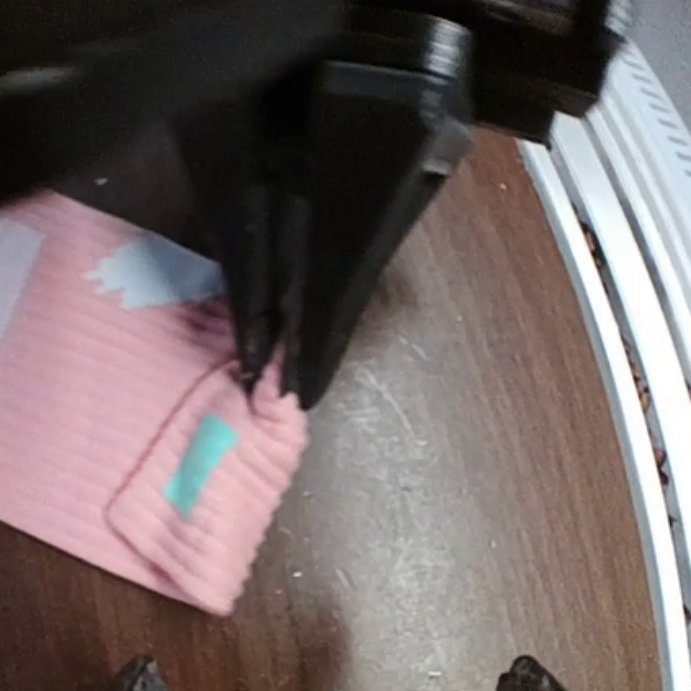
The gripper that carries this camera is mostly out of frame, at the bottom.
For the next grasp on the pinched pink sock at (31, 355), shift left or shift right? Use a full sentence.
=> To line up with the pinched pink sock at (31, 355), the gripper must shift left.
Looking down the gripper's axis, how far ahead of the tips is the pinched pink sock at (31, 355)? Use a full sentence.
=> Projected onto the approach axis, the distance from the fingertips to the pinched pink sock at (31, 355) comes to 6.2 centimetres.
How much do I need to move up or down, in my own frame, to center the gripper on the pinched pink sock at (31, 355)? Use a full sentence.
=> To line the gripper up with the pinched pink sock at (31, 355) in its own frame, it must move 4.4 centimetres up.
